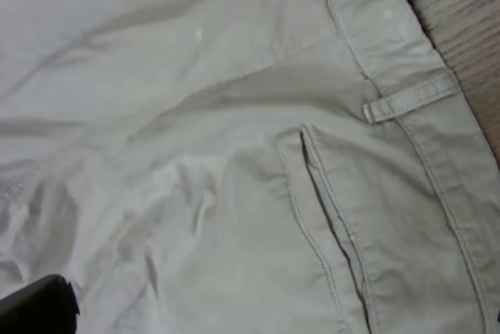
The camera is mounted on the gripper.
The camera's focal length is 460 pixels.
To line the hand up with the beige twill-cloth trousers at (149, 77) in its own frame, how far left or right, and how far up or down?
left by 10.0 cm, down by 2.6 cm
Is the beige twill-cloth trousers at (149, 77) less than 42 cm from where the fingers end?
yes
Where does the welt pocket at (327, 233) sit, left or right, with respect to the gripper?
right
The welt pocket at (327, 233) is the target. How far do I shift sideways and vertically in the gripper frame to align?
right by 2.3 cm, down by 10.0 cm
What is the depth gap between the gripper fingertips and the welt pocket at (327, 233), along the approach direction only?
15.7 cm
